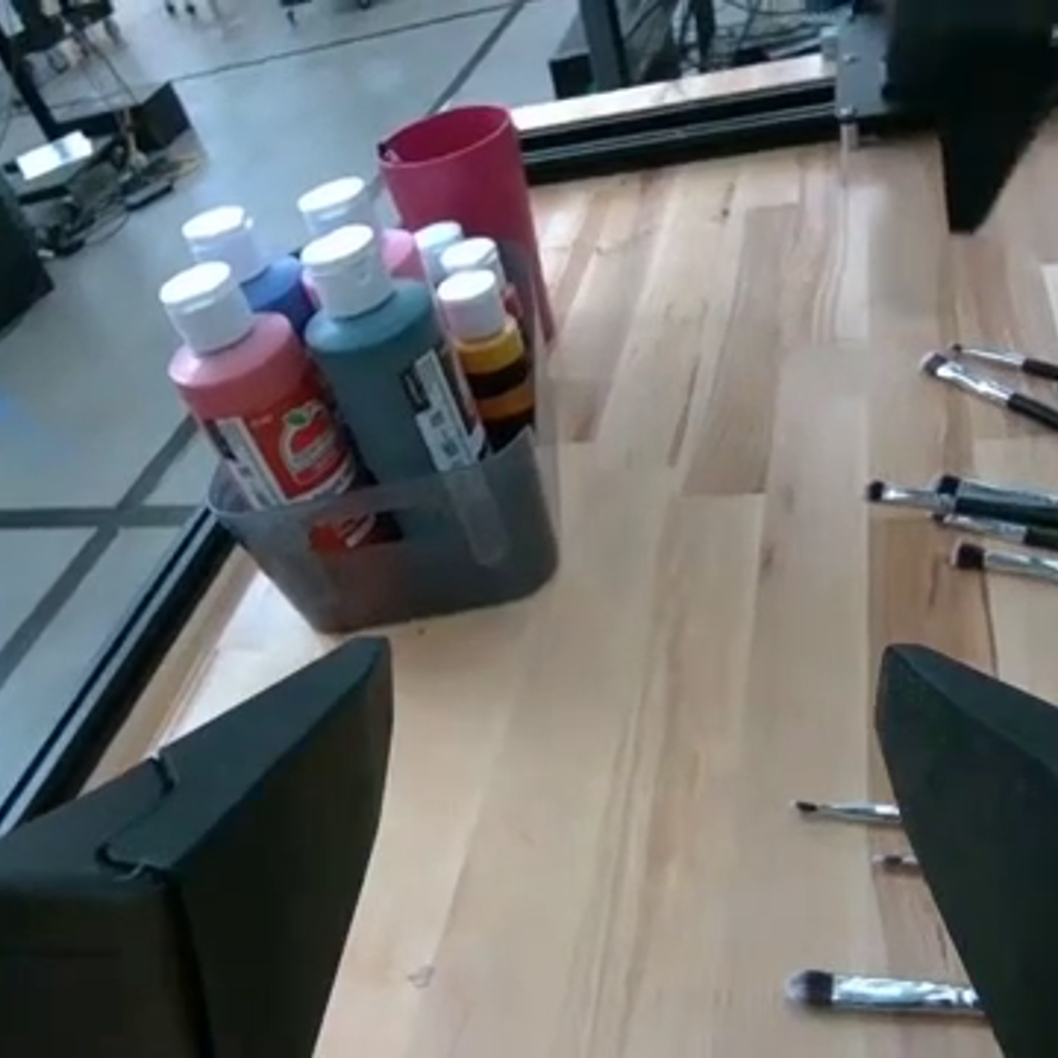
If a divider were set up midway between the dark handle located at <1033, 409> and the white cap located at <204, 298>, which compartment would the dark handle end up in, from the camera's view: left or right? right
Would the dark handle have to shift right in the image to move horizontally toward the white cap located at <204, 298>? no
